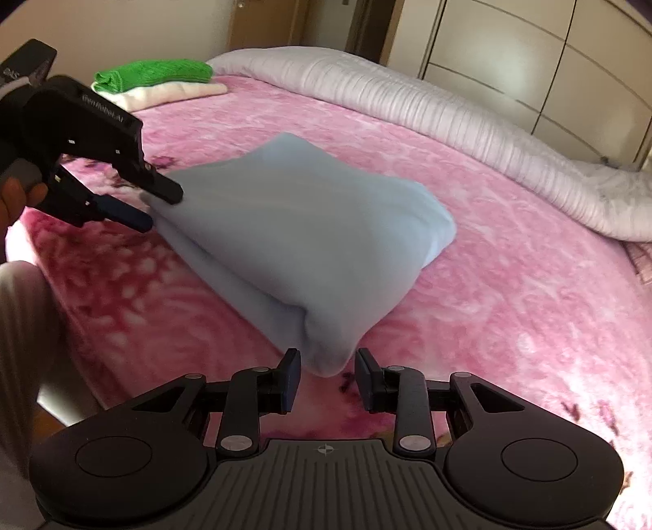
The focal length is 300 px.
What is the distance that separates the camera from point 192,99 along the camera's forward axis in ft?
1.927

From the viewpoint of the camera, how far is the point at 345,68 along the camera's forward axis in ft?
2.391

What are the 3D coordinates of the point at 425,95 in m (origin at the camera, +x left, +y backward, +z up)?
(-0.291, -0.692, 0.489)

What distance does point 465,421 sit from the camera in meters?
0.063

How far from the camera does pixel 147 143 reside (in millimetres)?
357

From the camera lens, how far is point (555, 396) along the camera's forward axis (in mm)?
184

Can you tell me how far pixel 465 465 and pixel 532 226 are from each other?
1.844 ft

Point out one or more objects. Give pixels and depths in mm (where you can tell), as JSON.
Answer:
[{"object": "striped grey duvet", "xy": [448, 122], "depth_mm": 661}, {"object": "light blue garment", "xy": [310, 228]}, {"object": "bed", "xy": [509, 285], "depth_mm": 292}, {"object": "green towel", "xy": [155, 73], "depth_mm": 498}]

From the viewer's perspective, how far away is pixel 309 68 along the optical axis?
0.729m

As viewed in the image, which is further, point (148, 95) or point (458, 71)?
point (458, 71)

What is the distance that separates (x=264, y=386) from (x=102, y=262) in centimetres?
19.8

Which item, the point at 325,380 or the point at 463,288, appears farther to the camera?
the point at 463,288

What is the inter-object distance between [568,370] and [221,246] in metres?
0.328

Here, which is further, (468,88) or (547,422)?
(468,88)

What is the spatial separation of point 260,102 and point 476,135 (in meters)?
0.547

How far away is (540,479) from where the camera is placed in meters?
0.035

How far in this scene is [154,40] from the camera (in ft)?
3.847

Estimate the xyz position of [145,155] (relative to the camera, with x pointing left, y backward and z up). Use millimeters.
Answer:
(225, -324, 153)
